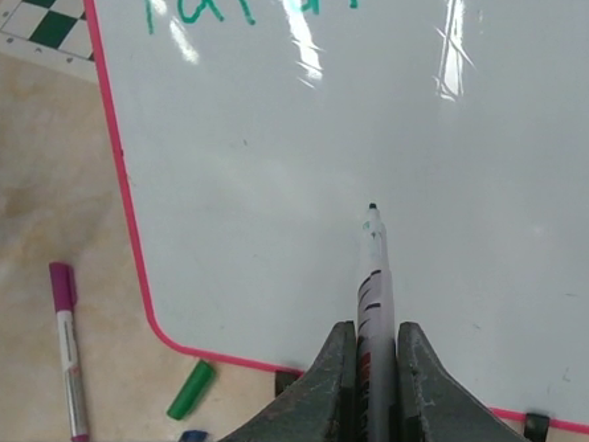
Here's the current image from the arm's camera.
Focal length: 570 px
> Would the surface at 474,151 be farther from the viewpoint than the surface at 189,199? Answer yes or no.
No
> Would the surface at 62,13 be farther from the viewpoint than the surface at 408,166? Answer yes or no.
Yes
> Would the surface at 7,440 be farther from the viewpoint than the surface at 0,107? Answer yes or no.
No
> Give me the range from the camera to the surface at 28,15. I need it in millimeters.
The depth of the surface at 28,15 is 609 millimeters.
> Report the point-to-point distance between the surface at 189,199 and the surface at 28,15. I need it in millimeters.
The surface at 189,199 and the surface at 28,15 are 375 millimeters apart.
> how far is the surface at 62,13 from the surface at 0,107 in real life
I need it in millimeters.
distance from the surface at 0,107 to the surface at 62,13 is roughly 107 millimeters
